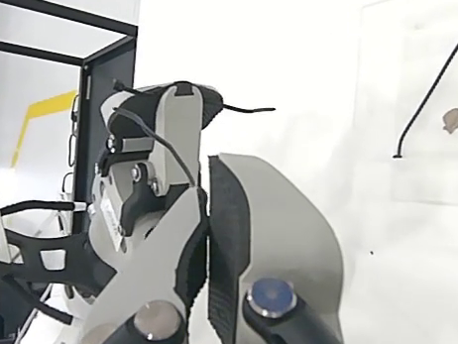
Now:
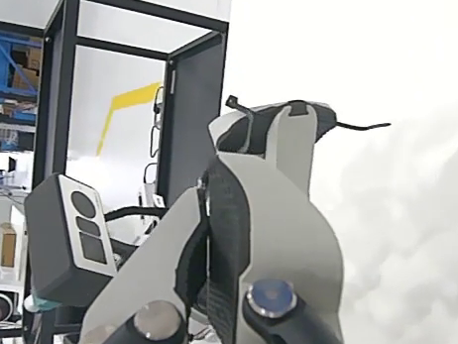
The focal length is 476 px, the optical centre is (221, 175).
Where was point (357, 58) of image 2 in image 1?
[257, 56]
